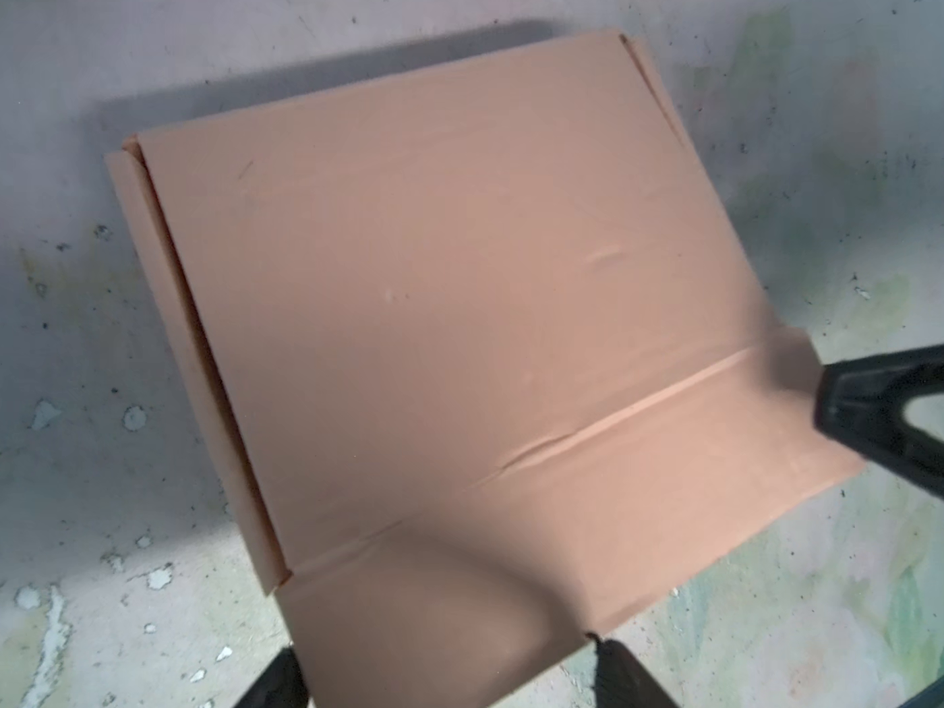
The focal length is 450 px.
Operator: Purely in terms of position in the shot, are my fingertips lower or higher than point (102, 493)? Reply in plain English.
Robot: In the shot, the fingertips appear lower than point (102, 493).
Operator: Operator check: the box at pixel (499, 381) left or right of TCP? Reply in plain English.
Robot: From the hand's current position, the box at pixel (499, 381) is to the right.
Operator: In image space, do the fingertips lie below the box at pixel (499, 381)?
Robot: Yes.
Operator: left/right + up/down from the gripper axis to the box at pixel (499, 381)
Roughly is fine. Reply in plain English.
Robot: To line the gripper up with the box at pixel (499, 381) in its own frame, it should move 0.01 m to the right and 0.04 m up.
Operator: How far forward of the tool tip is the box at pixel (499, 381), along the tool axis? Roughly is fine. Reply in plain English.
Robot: Along the tool axis, the box at pixel (499, 381) sits beyond the tool tip by 0.04 m.
